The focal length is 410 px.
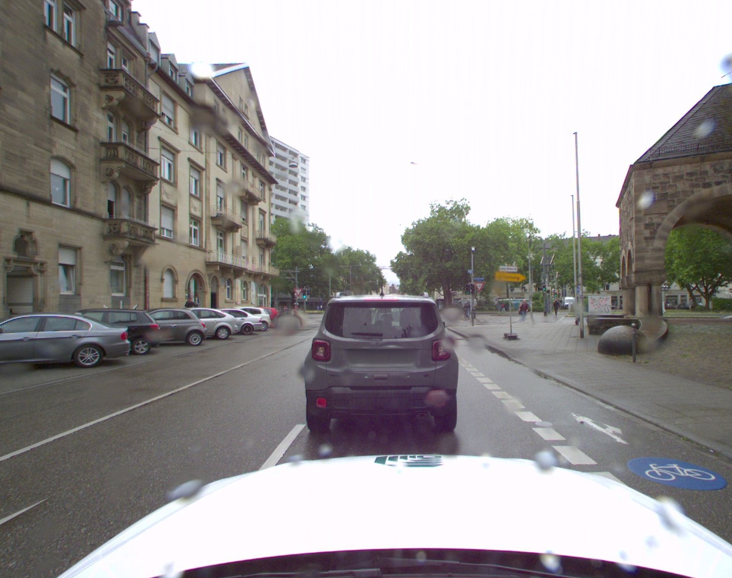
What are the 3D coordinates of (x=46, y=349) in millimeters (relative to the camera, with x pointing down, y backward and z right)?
(1520, -10978, -7923)

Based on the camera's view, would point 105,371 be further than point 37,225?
No

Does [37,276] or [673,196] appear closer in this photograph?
[673,196]

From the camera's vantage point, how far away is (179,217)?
93.4 ft

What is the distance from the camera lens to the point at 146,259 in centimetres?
2348

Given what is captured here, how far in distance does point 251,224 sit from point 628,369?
38.3 metres

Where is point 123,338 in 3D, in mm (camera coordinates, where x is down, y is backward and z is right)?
(1374, -12080, -6711)

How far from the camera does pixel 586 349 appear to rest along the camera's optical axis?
11614 millimetres

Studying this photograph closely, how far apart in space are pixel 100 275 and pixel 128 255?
2549 millimetres

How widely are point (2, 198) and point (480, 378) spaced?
1811 cm

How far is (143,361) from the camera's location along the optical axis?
1303 centimetres

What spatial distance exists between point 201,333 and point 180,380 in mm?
8865

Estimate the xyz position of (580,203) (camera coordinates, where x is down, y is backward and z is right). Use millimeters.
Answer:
(-3231, -14989, 8209)

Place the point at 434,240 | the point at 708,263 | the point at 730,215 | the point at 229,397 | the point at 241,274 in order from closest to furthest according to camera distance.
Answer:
the point at 229,397, the point at 730,215, the point at 241,274, the point at 708,263, the point at 434,240

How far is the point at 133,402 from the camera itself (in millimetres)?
7198

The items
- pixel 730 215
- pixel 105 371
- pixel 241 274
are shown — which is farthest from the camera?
pixel 241 274

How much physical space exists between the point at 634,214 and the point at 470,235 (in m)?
53.6

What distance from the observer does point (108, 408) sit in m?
6.78

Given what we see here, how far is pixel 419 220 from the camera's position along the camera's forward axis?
77019mm

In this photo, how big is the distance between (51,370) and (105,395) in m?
4.54

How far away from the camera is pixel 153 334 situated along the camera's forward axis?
1448 cm

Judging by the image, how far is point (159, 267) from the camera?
25.8 m

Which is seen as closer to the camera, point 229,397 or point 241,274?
point 229,397
